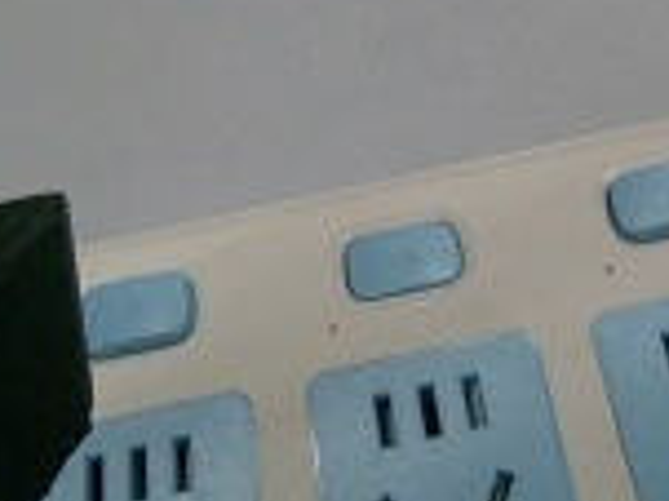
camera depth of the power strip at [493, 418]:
13.3 cm
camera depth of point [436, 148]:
19.3 cm
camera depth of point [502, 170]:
15.3 cm
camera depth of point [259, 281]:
15.3 cm
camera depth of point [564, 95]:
19.2 cm
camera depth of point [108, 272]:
16.0 cm
